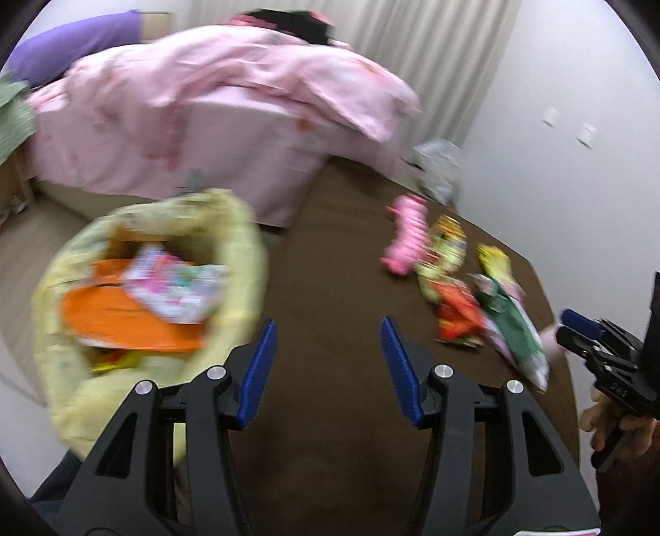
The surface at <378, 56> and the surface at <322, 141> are 1.829 meters apart.
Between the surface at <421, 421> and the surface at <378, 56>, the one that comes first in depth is the surface at <421, 421>.
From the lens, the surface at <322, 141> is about 0.396 meters away.
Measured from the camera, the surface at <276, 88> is 0.367 meters away.
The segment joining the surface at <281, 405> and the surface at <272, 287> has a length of 0.095 meters.
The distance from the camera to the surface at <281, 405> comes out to 0.144 meters.
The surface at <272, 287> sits 0.204 meters from the camera.
